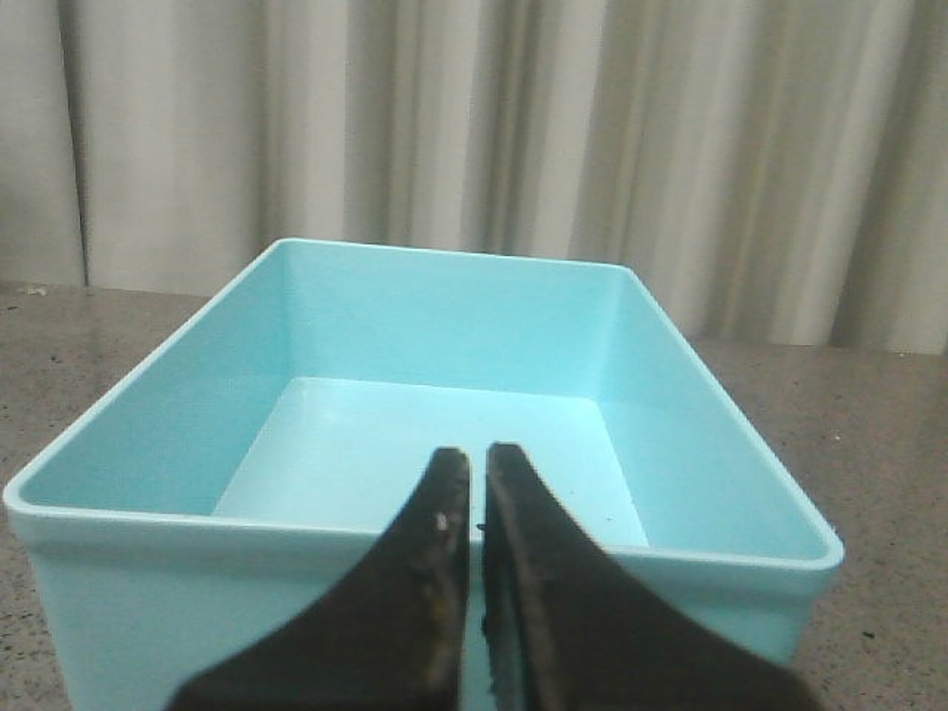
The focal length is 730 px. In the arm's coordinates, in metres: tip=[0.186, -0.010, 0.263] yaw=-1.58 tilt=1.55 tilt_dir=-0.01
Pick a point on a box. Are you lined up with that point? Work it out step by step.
Box: pixel (215, 492)
Spot straight below the gripper: below the picture
Offset right in the picture ≈ -0.106 m
Offset up in the picture ≈ 0.220 m
Picture right, in the arm's axes = (cos(yaw), sin(yaw)) = (cos(-1.58), sin(-1.58)) = (-0.009, -1.000)
Picture up, in the arm's axes = (-sin(yaw), cos(yaw)) = (1.000, -0.009)
Move = offset right × picture right + offset up × picture up = -0.106 × (-0.009, -1.000) + 0.220 × (1.000, -0.009) = (0.221, 0.104) m
Target = tip + move = (0.186, -0.010) + (0.221, 0.104) = (0.407, 0.094) m
Distance to move = √(0.221² + 0.104²) = 0.244 m
Lined up (within 0.02 m)? 0.244 ≥ 0.02, so no
